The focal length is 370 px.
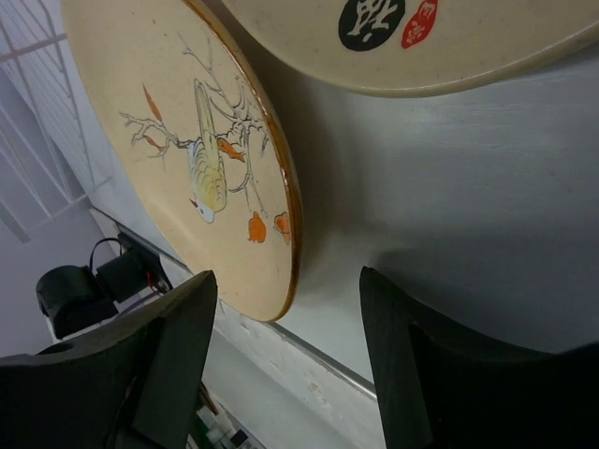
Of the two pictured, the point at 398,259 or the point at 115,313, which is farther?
the point at 115,313

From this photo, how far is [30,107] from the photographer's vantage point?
66.3cm

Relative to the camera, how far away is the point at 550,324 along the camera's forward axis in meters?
0.104

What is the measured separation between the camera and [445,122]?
9.7 centimetres

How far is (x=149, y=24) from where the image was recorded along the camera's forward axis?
0.545ft

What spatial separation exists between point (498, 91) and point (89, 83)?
247mm

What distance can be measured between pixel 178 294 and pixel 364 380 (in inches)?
5.63

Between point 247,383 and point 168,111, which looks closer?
point 168,111

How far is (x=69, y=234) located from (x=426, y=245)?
2.673 ft

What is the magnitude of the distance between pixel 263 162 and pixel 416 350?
10.2cm

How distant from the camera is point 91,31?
202 millimetres

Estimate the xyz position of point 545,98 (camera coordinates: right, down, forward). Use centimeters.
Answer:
(5.2, -2.7, 7.7)

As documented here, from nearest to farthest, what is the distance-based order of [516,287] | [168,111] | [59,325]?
[516,287], [168,111], [59,325]

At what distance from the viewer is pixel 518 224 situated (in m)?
0.096

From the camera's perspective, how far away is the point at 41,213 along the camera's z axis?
2.334ft

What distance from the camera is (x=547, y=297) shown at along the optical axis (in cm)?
10.1

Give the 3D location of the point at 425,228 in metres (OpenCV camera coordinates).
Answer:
(0.041, 0.000, 0.121)

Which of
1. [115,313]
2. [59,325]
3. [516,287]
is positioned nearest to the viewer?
[516,287]

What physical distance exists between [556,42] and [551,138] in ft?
0.097

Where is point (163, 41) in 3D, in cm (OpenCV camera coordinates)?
(-6.2, -8.4, 16.5)

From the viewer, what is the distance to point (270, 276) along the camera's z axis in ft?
0.640

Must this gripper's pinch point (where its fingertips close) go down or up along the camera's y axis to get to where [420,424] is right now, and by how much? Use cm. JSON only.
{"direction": "down", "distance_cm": 2.0}

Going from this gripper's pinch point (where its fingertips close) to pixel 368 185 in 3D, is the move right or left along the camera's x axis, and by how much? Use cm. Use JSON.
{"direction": "right", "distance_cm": 2.9}

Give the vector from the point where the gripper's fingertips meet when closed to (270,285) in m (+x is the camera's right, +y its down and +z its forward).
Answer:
(-0.011, 0.012, 0.047)

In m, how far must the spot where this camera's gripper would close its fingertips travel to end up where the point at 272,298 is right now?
0.050

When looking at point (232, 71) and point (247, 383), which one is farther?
point (247, 383)

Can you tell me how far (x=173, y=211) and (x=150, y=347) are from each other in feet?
0.645
